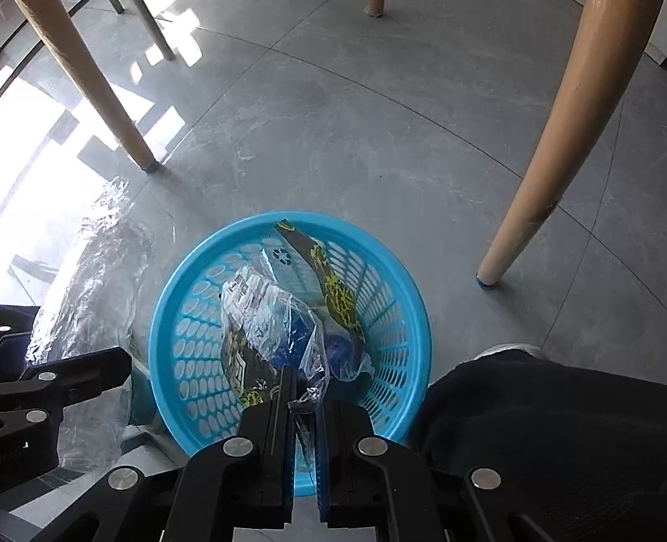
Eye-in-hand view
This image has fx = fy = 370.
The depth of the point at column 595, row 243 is 58 cm.
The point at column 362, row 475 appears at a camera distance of 7 cm.
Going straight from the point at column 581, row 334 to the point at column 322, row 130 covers 61 cm.
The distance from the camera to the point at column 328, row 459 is 7 cm.
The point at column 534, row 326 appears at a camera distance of 56 cm.
